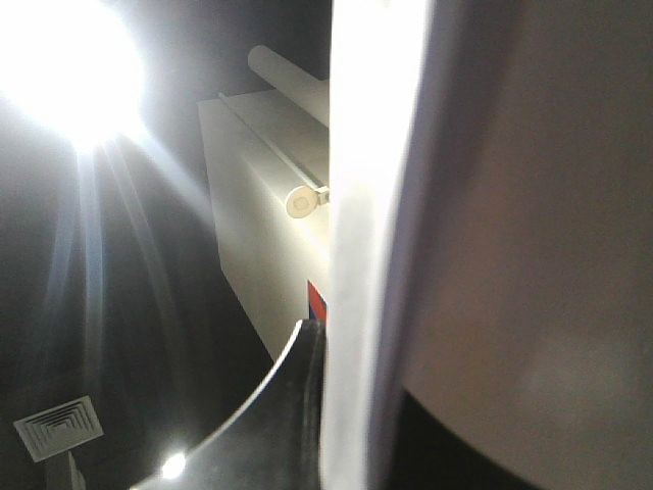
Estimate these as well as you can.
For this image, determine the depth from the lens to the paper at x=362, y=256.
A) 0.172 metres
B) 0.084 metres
B
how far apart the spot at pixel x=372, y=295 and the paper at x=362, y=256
0.009 metres
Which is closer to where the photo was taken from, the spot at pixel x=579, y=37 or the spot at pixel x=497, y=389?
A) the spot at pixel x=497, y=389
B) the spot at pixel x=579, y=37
B
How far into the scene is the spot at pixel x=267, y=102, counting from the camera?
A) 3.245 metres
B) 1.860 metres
B
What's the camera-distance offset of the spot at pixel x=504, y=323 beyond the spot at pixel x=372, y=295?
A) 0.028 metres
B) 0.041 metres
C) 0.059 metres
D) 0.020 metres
C
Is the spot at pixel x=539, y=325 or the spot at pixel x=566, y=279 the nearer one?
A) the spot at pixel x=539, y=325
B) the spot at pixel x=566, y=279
B
